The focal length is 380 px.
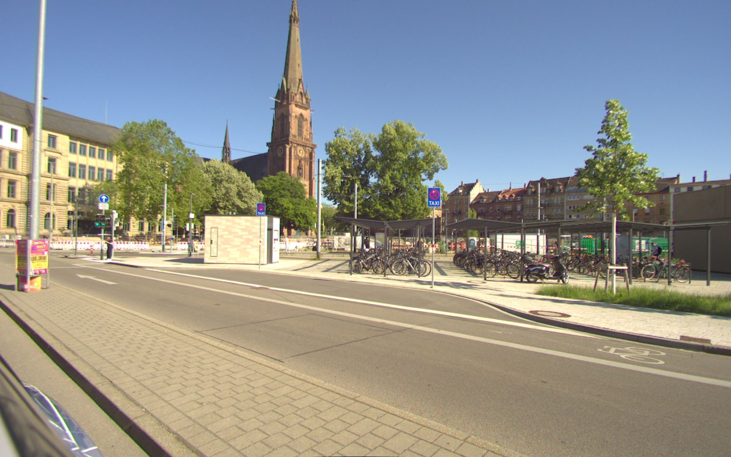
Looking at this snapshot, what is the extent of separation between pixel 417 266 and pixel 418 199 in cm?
4210

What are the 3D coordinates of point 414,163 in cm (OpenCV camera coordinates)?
(890, -1000, 6164)

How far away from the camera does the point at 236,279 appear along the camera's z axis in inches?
589

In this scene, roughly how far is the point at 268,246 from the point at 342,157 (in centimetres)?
4763

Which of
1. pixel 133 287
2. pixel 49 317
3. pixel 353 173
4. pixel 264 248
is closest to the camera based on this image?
pixel 49 317

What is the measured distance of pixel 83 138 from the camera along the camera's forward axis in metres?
70.1

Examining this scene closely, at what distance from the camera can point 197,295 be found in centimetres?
1031

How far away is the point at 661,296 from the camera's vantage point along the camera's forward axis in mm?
9974

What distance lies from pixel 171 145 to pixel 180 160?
176 inches

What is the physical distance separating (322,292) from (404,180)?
48.8 metres

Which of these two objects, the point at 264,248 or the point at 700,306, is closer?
the point at 700,306

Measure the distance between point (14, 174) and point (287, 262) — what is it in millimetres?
62685

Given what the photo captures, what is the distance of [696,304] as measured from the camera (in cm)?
932

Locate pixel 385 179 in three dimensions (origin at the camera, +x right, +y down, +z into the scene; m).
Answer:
(3.92, -7.00, 57.52)

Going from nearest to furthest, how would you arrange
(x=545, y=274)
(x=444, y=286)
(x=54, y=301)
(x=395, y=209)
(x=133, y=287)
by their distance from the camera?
(x=54, y=301) < (x=133, y=287) < (x=444, y=286) < (x=545, y=274) < (x=395, y=209)

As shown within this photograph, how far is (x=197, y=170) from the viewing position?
64913mm

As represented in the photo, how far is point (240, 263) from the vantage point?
2217 centimetres

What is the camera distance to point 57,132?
65.5 m

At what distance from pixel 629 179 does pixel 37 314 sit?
47.6ft

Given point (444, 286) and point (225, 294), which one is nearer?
point (225, 294)

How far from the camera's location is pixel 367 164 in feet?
194

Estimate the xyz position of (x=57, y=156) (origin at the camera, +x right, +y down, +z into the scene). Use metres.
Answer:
(-52.44, -11.97, 65.88)

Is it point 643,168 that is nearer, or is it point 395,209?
point 643,168
